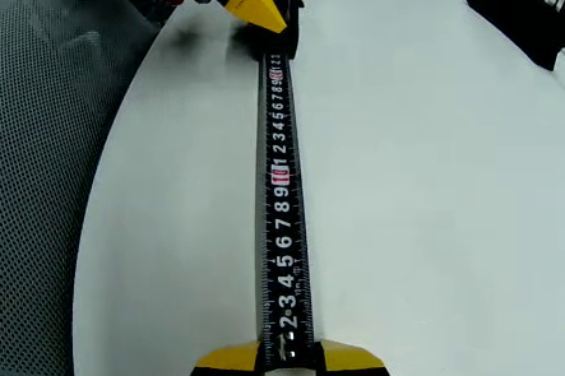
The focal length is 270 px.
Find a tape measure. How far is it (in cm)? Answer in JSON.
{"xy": [287, 320], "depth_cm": 11.9}
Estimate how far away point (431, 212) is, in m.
0.152
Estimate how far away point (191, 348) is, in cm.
12.7
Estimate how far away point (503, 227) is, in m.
0.145
